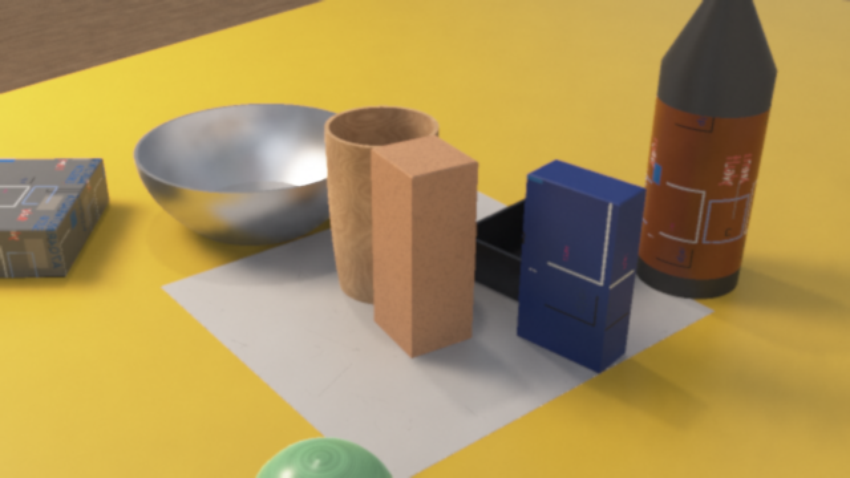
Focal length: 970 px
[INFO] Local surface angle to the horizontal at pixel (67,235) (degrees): 90
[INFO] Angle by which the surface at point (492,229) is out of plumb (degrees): 0
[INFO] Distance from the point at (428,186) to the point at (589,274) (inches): 3.9
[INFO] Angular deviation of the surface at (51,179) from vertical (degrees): 90
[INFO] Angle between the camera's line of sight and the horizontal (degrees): 28
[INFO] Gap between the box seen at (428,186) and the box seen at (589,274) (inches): 1.1
